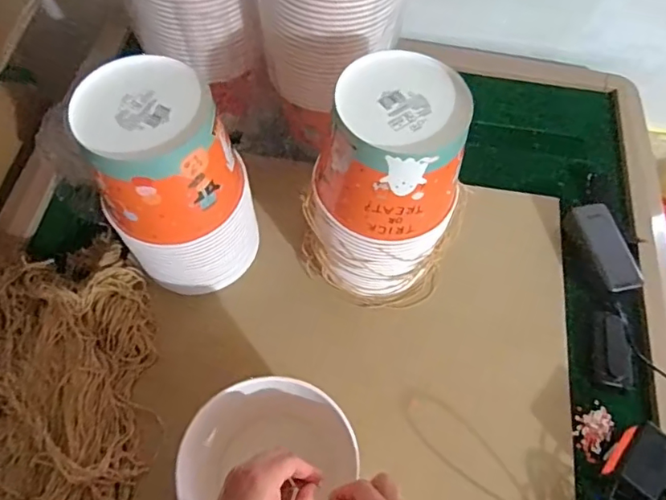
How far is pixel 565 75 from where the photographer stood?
0.927 metres

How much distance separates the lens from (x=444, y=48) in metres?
0.940

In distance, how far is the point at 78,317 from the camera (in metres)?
0.629

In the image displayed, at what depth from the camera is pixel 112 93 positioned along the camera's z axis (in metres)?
0.514

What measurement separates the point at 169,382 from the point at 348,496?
29.8cm

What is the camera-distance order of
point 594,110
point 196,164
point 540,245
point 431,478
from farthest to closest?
1. point 594,110
2. point 540,245
3. point 431,478
4. point 196,164

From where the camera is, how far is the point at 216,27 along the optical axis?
0.645m

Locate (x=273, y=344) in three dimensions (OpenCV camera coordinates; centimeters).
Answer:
(-7.7, 12.2, 69.1)

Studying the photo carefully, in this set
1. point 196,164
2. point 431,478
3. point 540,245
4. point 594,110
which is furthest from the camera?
point 594,110

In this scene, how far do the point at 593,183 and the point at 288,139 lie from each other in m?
0.467

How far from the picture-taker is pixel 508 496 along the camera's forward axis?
0.597m

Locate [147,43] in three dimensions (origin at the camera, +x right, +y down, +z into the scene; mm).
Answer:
(-225, -250, 653)

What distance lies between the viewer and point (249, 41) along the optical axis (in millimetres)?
674

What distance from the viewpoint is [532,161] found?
0.803 metres

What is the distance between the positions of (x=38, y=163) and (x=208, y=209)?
1.173 ft

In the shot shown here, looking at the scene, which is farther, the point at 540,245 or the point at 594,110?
the point at 594,110

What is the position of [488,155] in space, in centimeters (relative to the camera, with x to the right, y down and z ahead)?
(24.3, -14.7, 82.3)

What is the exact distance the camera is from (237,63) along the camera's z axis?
69.0 cm

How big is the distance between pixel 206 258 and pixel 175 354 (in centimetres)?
13.4

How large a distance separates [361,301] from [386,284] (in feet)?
0.177

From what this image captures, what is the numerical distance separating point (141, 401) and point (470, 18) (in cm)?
80.4

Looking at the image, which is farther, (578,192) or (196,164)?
(578,192)
